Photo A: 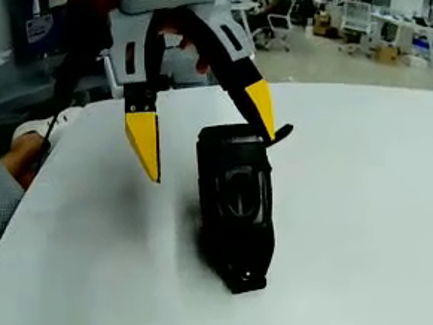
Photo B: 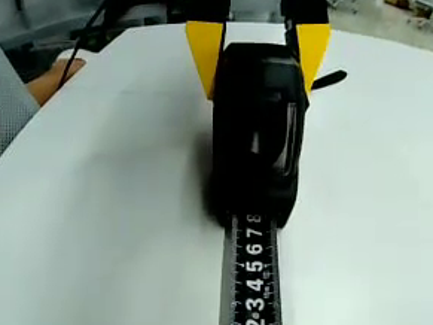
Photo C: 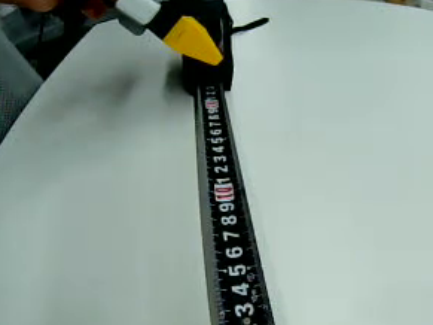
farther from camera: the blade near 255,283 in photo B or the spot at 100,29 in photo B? The spot at 100,29 in photo B is farther.
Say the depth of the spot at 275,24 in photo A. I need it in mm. Close to 4198 millimetres.
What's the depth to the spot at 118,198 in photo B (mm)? Depth: 199 millimetres.
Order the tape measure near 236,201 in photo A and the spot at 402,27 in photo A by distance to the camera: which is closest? The tape measure near 236,201 in photo A is nearer.
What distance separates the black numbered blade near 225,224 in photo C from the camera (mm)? 162 millimetres.
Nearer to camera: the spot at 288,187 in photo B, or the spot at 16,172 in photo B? Pretty sure it's the spot at 288,187 in photo B.
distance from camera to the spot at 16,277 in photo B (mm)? It's roughly 153 millimetres from the lens.
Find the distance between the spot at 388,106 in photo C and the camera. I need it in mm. Roughly 253 millimetres.
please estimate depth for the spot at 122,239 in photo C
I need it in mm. That's 175 millimetres.
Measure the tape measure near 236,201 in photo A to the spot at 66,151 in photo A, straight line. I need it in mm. approx 305 millimetres
